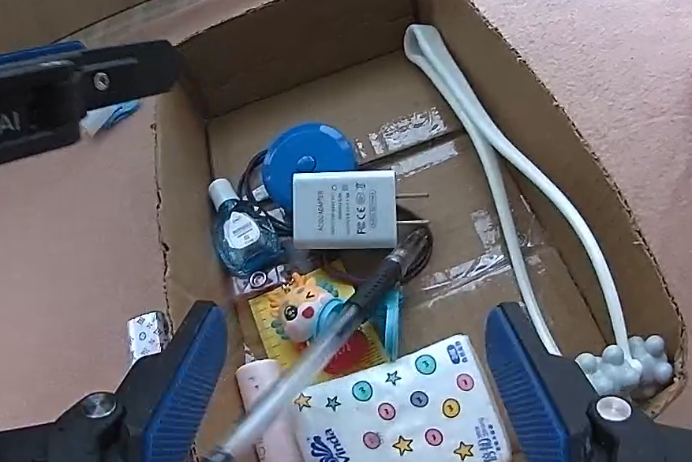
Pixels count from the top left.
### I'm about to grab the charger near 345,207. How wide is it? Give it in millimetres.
It measures about 44 mm.

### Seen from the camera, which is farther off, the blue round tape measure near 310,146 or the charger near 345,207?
The blue round tape measure is deeper.

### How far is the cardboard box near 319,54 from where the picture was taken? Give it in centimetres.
The depth is 27.9 cm.

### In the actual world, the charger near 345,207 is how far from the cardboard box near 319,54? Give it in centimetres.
About 11.5 cm, straight-line.

